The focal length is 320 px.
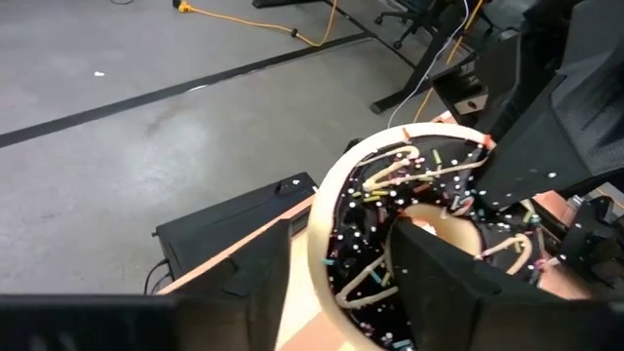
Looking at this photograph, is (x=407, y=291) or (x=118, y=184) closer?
(x=407, y=291)

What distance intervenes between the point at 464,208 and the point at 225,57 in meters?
2.21

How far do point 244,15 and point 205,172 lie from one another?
159.2cm

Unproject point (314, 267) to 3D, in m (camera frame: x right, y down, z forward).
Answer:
(0.000, 0.030, 0.108)

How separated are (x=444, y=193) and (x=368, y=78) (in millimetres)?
2387

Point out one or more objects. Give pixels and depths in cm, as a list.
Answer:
- chocolate donut (365, 226): 11.1 cm

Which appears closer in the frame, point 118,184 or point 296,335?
point 296,335

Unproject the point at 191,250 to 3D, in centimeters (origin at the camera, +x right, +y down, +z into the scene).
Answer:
(-29.5, 17.0, 75.3)

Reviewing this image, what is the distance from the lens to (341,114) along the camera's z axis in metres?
1.99

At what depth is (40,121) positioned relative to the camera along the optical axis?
140.0 cm

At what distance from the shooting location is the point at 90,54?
1.75 metres

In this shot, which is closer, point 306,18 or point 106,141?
point 106,141

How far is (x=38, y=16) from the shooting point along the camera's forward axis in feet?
5.97

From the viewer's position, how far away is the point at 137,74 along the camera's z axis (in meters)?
1.75

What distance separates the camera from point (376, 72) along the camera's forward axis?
96.18 inches

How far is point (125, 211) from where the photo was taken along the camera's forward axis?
1.25 meters

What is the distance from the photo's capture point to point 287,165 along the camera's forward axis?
5.296ft

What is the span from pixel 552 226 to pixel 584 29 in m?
0.61
